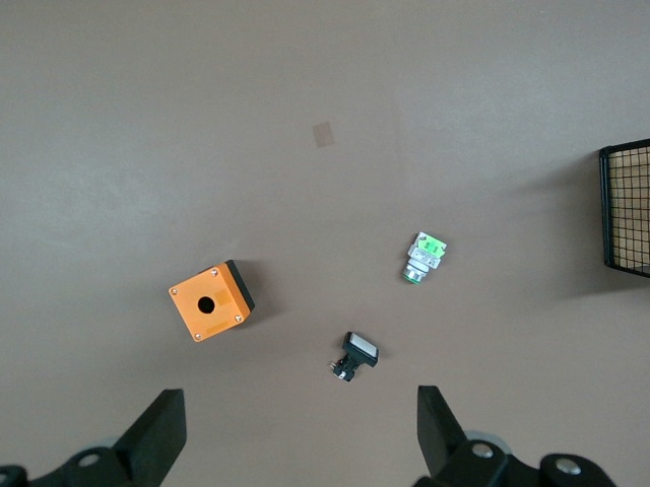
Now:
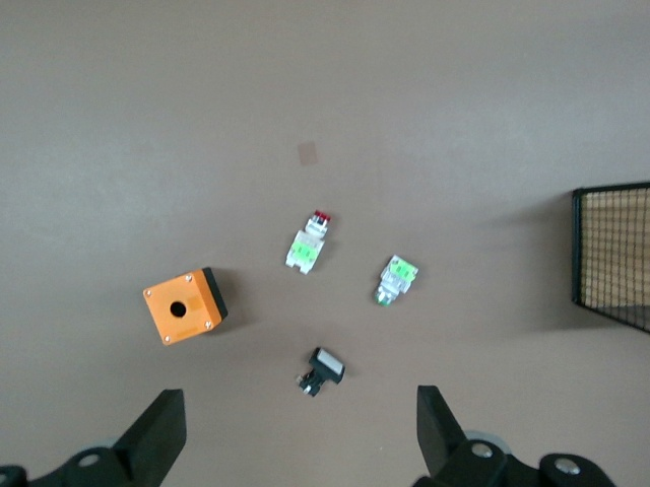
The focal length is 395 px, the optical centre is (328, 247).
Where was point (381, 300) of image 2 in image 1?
[411, 278]
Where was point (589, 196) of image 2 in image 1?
[617, 154]
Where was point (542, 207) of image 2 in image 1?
[569, 170]
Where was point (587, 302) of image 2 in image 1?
[622, 264]
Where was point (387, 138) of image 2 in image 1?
[404, 112]
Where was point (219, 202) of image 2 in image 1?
[237, 192]
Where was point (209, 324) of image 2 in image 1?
[239, 317]
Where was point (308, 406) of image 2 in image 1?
[344, 392]
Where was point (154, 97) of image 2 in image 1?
[160, 89]
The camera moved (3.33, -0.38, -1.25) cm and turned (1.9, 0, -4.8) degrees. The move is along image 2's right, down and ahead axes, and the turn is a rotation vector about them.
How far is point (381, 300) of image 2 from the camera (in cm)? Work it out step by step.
Match in image 1: (411, 278)
Lens distortion: small
Without the rotation = (411, 278) rotated by (-1.9, 0, 4.8) degrees = (408, 298)
Parallax in x = 408 - 381 = 27 px
Pixels from centre = 408 - 328 = 80 px
Depth = (focal length × move right - pixels from centre × move ahead) / parallax = (395 × 3.33 - 80 × (-1.25)) / 27 = (1315.35 - (-100)) / 27 = 1415.35 / 27 = 52.4 cm
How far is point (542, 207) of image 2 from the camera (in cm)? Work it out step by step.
Match in image 1: (569, 170)
Lens distortion: small
Without the rotation = (569, 170) rotated by (-1.9, 0, 4.8) degrees = (573, 204)
Parallax in x = 573 - 542 = 31 px
Pixels from centre = 573 - 328 = 245 px
Depth = (focal length × move right - pixels from centre × move ahead) / parallax = (395 × 3.33 - 245 × (-1.25)) / 31 = (1315.35 - (-306.25)) / 31 = 1621.6 / 31 = 52.3 cm
